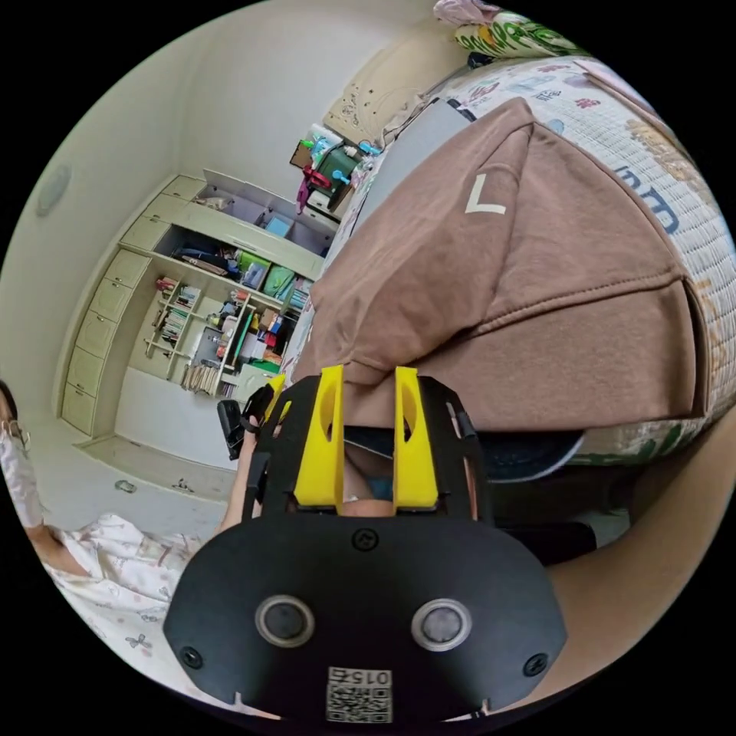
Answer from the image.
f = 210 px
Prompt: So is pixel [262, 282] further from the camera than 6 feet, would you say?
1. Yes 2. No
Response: 1. Yes

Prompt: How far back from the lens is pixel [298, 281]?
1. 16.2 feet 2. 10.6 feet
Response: 2. 10.6 feet

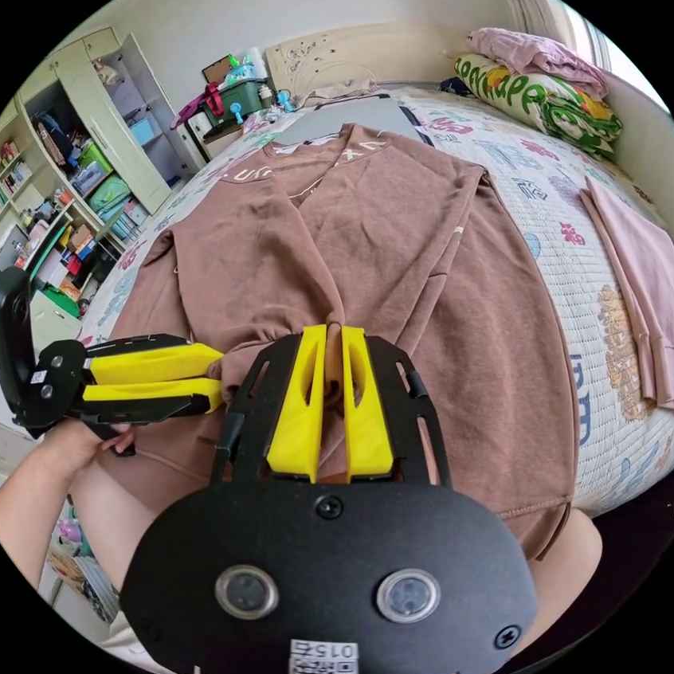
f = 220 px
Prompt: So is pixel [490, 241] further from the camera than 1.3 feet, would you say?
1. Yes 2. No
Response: 2. No

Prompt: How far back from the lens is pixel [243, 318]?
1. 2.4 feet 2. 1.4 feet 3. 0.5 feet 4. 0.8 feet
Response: 4. 0.8 feet

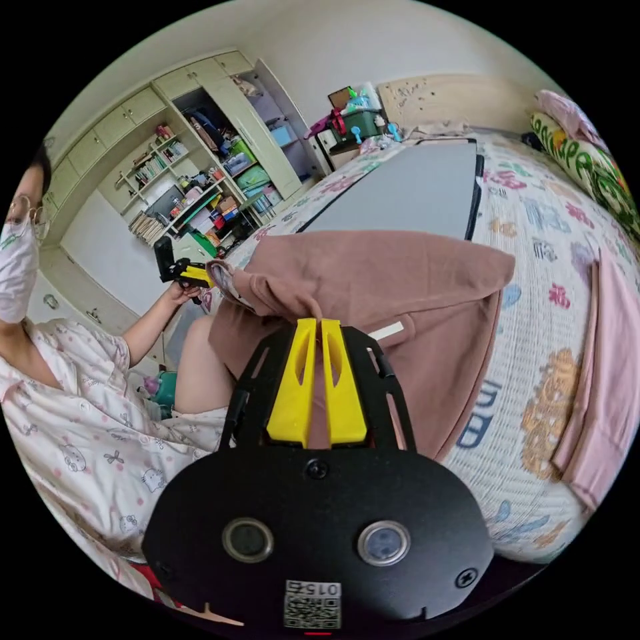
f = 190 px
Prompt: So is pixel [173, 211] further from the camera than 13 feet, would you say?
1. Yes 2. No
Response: 2. No

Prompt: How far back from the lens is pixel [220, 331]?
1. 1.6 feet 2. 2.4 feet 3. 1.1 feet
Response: 1. 1.6 feet

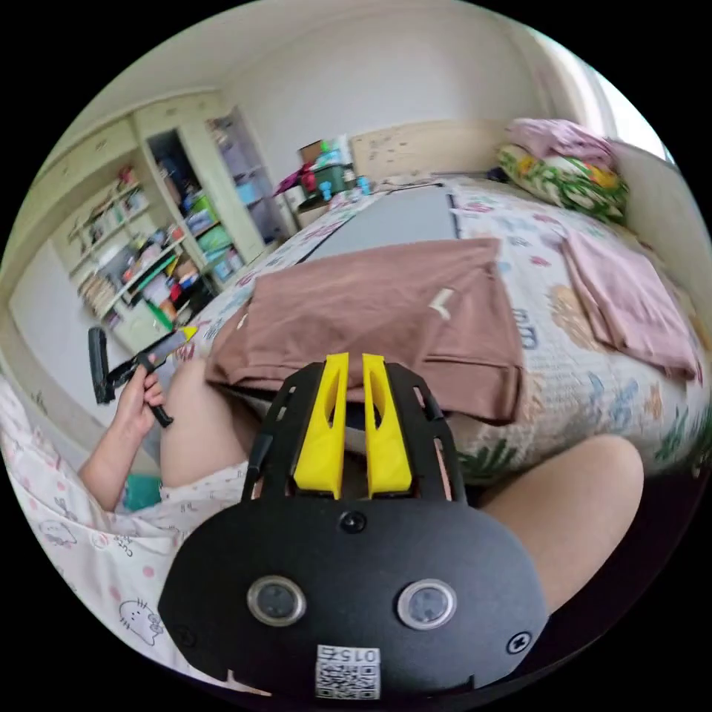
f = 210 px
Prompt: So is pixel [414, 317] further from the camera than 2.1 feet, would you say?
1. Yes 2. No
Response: 2. No

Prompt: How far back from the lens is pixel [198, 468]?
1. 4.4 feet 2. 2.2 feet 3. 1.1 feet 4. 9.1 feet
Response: 3. 1.1 feet

